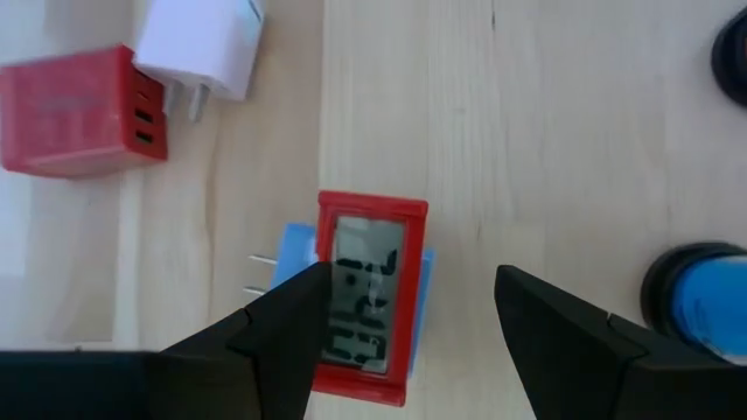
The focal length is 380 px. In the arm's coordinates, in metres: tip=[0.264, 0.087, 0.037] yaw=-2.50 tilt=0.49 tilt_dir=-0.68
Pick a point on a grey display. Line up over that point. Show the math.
Grey display: at (372, 296)
Where the gripper would land: (412, 278)
Offset right in the picture ≈ -0.012 m
Offset up in the picture ≈ -0.005 m
Picture right, in the arm's axes = (cos(yaw), sin(yaw)) = (cos(-2.50), sin(-2.50)) = (-0.801, -0.598)
Picture up, in the arm's axes = (-sin(yaw), cos(yaw)) = (0.598, -0.801)
Move = offset right × picture right + offset up × picture up = -0.012 × (-0.801, -0.598) + (-0.005) × (0.598, -0.801) = (0.007, 0.011) m
New position = tip + move = (0.264, 0.087) + (0.007, 0.011) = (0.271, 0.098) m
Distance to move = √(0.007² + 0.011²) = 0.013 m
Lined up already (within 0.02 m)? 0.013 < 0.02, so yes
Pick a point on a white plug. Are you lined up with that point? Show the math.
White plug: at (200, 53)
Where the gripper would land: (412, 278)
Offset right in the picture ≈ -0.083 m
Offset up in the picture ≈ 0.087 m
Picture right, in the arm's axes = (cos(yaw), sin(yaw)) = (cos(-2.50), sin(-2.50)) = (-0.801, -0.598)
Picture up, in the arm's axes = (-sin(yaw), cos(yaw)) = (0.598, -0.801)
Move = offset right × picture right + offset up × picture up = -0.083 × (-0.801, -0.598) + 0.087 × (0.598, -0.801) = (0.119, -0.020) m
New position = tip + move = (0.264, 0.087) + (0.119, -0.020) = (0.383, 0.067) m
Distance to move = √(0.119² + (-0.020)²) = 0.121 m
Lined up (within 0.02 m)? 0.121 ≥ 0.02, so no
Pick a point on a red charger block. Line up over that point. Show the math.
Red charger block: at (81, 111)
Where the gripper would land: (412, 278)
Offset right in the picture ≈ -0.132 m
Offset up in the picture ≈ 0.065 m
Picture right, in the arm's axes = (cos(yaw), sin(yaw)) = (cos(-2.50), sin(-2.50)) = (-0.801, -0.598)
Picture up, in the arm's axes = (-sin(yaw), cos(yaw)) = (0.598, -0.801)
Move = offset right × picture right + offset up × picture up = -0.132 × (-0.801, -0.598) + 0.065 × (0.598, -0.801) = (0.145, 0.027) m
New position = tip + move = (0.264, 0.087) + (0.145, 0.027) = (0.409, 0.114) m
Distance to move = √(0.145² + 0.027²) = 0.147 m
Lined up already (within 0.02 m)? 0.147 ≥ 0.02, so no
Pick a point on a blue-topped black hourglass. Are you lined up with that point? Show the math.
Blue-topped black hourglass: at (700, 306)
Where the gripper would land: (412, 278)
Offset right in the picture ≈ 0.099 m
Offset up in the picture ≈ -0.010 m
Picture right, in the arm's axes = (cos(yaw), sin(yaw)) = (cos(-2.50), sin(-2.50)) = (-0.801, -0.598)
Picture up, in the arm's axes = (-sin(yaw), cos(yaw)) = (0.598, -0.801)
Move = offset right × picture right + offset up × picture up = 0.099 × (-0.801, -0.598) + (-0.010) × (0.598, -0.801) = (-0.085, -0.051) m
New position = tip + move = (0.264, 0.087) + (-0.085, -0.051) = (0.179, 0.036) m
Distance to move = √((-0.085)² + (-0.051)²) = 0.099 m
Lined up (within 0.02 m)? 0.099 ≥ 0.02, so no
